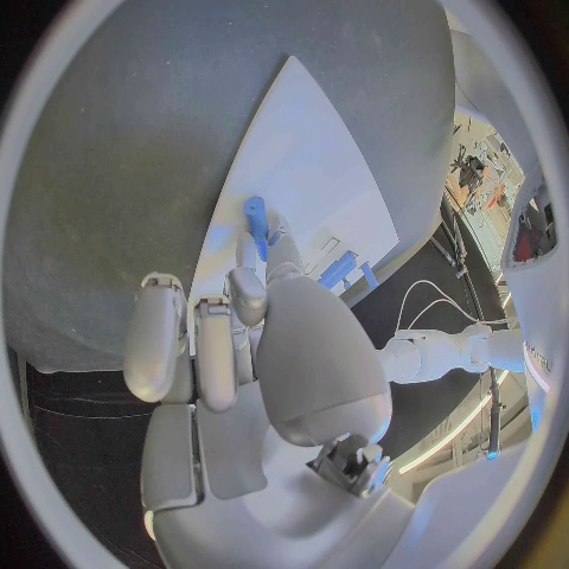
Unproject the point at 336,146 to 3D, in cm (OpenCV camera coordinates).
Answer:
(4.0, -7.7, 9.1)

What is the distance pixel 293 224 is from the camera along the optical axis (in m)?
0.136

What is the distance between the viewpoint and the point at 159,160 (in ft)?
0.198

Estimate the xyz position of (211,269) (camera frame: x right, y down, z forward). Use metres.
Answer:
(-0.061, -0.010, 0.136)

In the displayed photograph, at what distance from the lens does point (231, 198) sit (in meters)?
0.095

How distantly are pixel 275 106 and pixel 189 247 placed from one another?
0.099m

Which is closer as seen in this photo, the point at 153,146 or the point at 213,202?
the point at 153,146

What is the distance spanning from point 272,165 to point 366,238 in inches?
7.31

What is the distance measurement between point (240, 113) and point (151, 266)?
0.369 feet

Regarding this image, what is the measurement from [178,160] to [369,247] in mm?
271

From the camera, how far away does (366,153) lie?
0.105 m

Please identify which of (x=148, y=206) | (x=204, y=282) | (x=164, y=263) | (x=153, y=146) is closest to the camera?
(x=153, y=146)

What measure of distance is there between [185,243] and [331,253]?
0.488ft

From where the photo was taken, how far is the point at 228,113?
0.198ft

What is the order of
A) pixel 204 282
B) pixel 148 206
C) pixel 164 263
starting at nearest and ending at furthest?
1. pixel 148 206
2. pixel 164 263
3. pixel 204 282

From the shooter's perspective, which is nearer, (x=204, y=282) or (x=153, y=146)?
(x=153, y=146)

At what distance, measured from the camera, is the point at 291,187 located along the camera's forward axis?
0.106 meters

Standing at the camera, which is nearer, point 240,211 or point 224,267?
point 240,211

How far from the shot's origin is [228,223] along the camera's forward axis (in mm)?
108

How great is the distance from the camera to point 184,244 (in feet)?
0.360

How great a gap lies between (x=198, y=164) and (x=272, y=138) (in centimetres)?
4.3

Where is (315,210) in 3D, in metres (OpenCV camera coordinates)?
(0.033, -0.052, 0.132)

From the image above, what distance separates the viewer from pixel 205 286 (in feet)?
0.489
